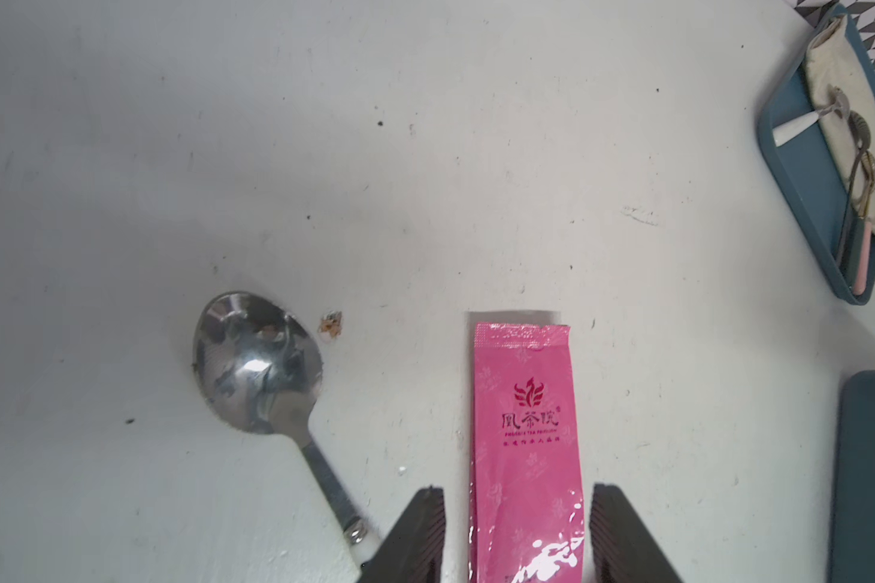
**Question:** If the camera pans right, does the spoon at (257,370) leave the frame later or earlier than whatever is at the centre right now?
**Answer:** earlier

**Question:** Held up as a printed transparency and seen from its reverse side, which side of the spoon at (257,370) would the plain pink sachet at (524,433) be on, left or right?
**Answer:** left

